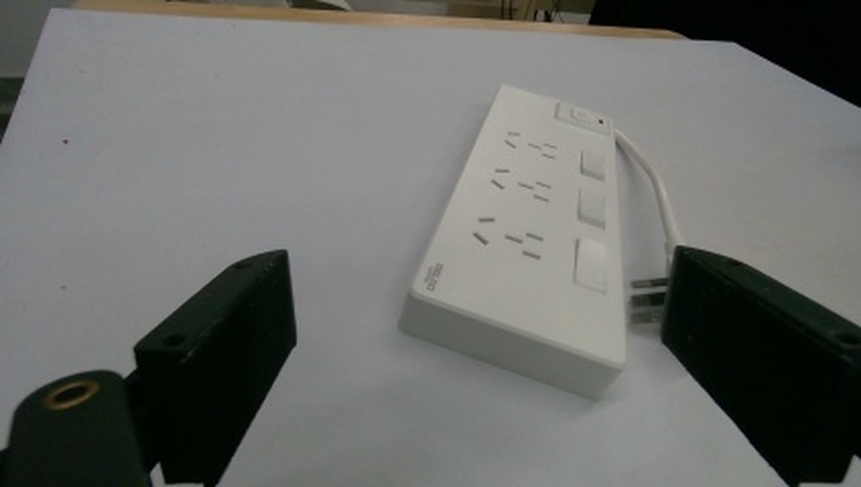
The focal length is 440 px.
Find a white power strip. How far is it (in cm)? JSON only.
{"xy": [514, 301], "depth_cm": 17.1}
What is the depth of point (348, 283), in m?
0.19
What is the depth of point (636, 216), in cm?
27.0
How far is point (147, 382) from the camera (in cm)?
6.2
